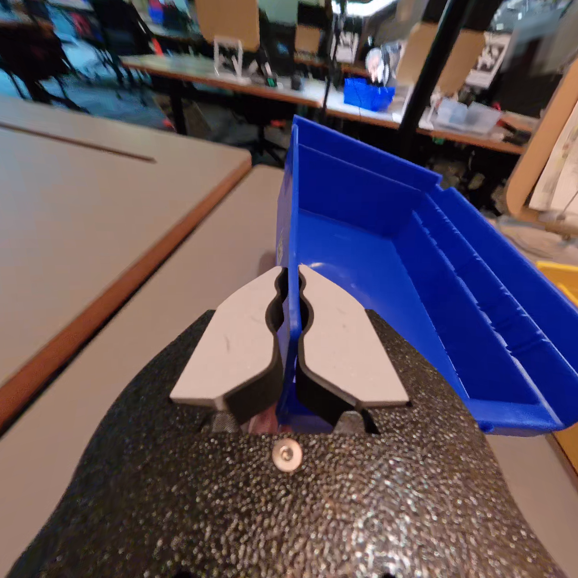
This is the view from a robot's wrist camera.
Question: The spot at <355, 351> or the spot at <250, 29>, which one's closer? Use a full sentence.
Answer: Between the spot at <250, 29> and the spot at <355, 351>, the one closer to the camera is the spot at <355, 351>.

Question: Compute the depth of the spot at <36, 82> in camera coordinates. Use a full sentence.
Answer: The depth of the spot at <36, 82> is 215.2 centimetres.

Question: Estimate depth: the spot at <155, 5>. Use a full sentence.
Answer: The camera sees the spot at <155, 5> at a depth of 405.2 centimetres.

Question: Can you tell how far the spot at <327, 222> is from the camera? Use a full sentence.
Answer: From the viewpoint of this photo, the spot at <327, 222> is 33.8 centimetres away.

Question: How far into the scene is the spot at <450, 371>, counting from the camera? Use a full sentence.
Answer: Looking through the camera, the spot at <450, 371> is about 23.0 centimetres away.

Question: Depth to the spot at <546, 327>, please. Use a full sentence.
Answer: Seen from the camera, the spot at <546, 327> lies at a depth of 18.0 centimetres.

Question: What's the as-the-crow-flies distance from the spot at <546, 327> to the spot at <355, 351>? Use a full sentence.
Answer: The direct distance between the spot at <546, 327> and the spot at <355, 351> works out to 19.9 centimetres.

